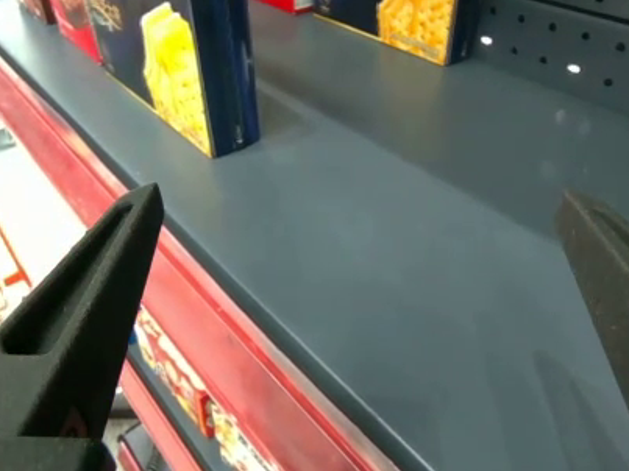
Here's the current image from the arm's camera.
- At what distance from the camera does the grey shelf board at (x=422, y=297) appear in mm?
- approx. 240 millimeters
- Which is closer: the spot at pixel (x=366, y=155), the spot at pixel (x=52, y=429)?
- the spot at pixel (x=52, y=429)
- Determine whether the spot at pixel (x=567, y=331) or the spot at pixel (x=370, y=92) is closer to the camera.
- the spot at pixel (x=567, y=331)
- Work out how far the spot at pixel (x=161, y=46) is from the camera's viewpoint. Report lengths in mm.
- approx. 313 millimeters
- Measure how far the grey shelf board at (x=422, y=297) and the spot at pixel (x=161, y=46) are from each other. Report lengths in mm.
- approx. 218 millimeters
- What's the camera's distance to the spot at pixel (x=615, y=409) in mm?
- approx. 199 millimeters
